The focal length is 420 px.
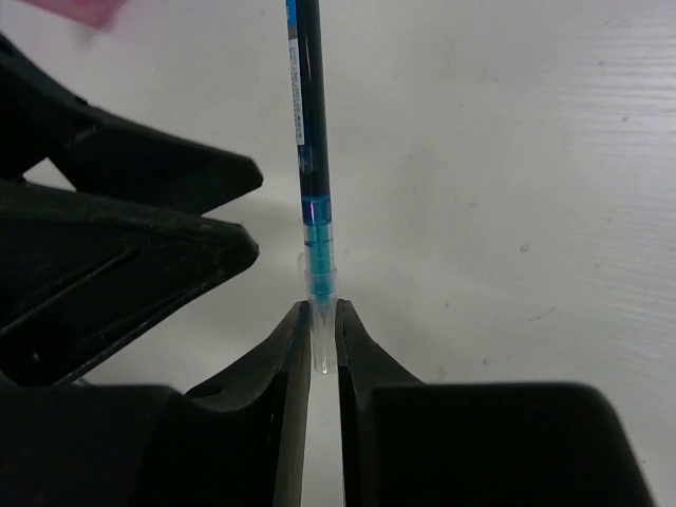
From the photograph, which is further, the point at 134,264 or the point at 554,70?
the point at 554,70

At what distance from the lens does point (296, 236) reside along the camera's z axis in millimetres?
286

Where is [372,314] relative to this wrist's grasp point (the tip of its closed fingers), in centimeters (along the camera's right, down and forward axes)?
(2.5, 1.6, 10.9)

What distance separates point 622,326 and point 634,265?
2.9 centimetres

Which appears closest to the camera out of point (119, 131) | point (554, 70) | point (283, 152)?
point (119, 131)

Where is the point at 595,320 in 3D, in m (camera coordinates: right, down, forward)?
(0.120, 0.030, 0.195)

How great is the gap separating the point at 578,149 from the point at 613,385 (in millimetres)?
111

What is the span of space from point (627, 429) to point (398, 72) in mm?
216

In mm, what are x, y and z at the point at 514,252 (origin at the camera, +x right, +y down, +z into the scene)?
(89, -2, 212)

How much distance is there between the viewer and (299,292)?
287 millimetres

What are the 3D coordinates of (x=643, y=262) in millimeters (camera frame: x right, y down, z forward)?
(135, 3, 183)

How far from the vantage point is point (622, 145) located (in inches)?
7.28

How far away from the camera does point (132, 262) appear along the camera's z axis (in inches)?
4.90

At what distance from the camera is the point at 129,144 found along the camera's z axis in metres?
0.176

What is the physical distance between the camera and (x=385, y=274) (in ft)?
0.827

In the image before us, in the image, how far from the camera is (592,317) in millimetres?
195

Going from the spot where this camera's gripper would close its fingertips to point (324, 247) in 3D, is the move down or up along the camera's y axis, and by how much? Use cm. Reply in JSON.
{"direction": "up", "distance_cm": 2.2}

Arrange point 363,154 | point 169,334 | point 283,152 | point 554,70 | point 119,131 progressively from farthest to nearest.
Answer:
point 169,334 → point 283,152 → point 363,154 → point 554,70 → point 119,131

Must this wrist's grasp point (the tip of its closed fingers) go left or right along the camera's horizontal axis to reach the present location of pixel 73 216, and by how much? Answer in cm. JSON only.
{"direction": "left", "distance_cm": 6.8}

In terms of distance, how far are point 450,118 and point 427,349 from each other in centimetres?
12.9

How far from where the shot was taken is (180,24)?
338mm

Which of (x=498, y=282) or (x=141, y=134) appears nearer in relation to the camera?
(x=141, y=134)

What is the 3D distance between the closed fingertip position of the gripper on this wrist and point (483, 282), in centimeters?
10.9

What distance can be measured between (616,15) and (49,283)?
0.246 m

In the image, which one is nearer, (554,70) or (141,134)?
(141,134)

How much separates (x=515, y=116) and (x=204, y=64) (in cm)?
24.2

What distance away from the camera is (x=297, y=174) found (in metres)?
0.283
